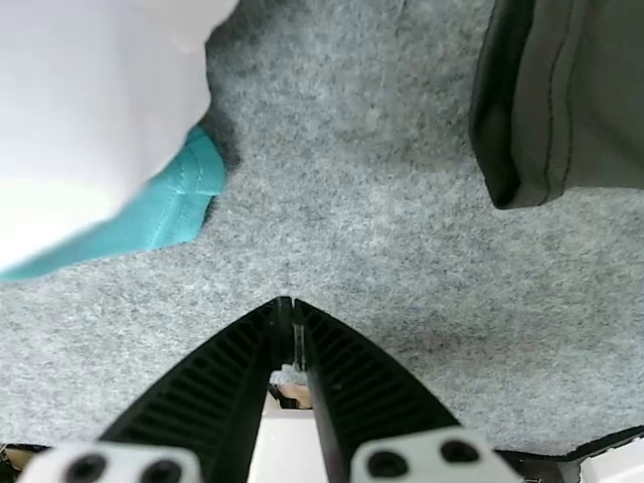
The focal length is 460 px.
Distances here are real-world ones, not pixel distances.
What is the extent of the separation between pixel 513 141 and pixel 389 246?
6.4 cm

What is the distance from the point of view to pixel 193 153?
130 millimetres

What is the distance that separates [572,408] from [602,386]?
2.0 centimetres

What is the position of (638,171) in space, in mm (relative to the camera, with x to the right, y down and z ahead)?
(103, -20, 144)

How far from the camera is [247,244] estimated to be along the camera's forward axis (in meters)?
0.17

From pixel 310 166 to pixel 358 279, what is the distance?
53 millimetres

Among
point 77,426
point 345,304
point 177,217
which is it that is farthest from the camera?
point 77,426

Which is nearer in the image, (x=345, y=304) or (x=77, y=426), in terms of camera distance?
(x=345, y=304)

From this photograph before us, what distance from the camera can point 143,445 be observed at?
0.257 feet

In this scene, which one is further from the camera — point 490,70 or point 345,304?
point 345,304

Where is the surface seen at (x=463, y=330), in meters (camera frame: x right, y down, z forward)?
(0.066, 0.041, 0.198)

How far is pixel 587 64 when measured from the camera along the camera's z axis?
122 mm

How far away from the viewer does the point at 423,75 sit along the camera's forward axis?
0.13 meters

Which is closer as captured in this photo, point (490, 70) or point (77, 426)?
point (490, 70)

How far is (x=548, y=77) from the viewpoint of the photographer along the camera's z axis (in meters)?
0.11

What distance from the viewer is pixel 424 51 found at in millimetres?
127

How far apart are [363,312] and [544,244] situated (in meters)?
0.07

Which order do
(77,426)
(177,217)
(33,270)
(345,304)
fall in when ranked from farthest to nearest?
(77,426) > (345,304) > (177,217) > (33,270)

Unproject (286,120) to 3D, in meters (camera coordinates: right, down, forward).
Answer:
(-0.007, -0.035, 0.139)

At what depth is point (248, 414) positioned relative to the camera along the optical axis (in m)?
0.10

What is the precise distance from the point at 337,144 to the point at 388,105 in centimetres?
1.9

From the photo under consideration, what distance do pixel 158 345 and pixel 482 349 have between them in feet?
0.47

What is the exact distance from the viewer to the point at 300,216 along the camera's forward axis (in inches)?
6.33
